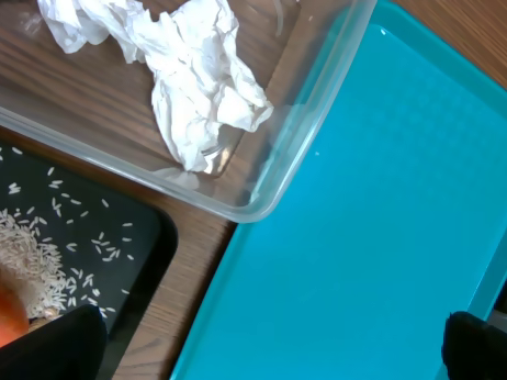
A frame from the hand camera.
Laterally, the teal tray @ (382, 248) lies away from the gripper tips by 10.4 cm to the right.
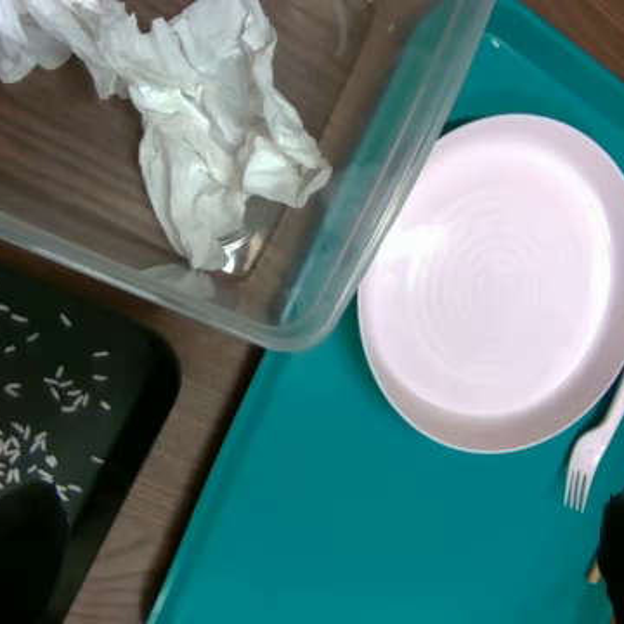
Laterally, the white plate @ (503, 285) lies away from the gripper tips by 9.8 cm to the right.
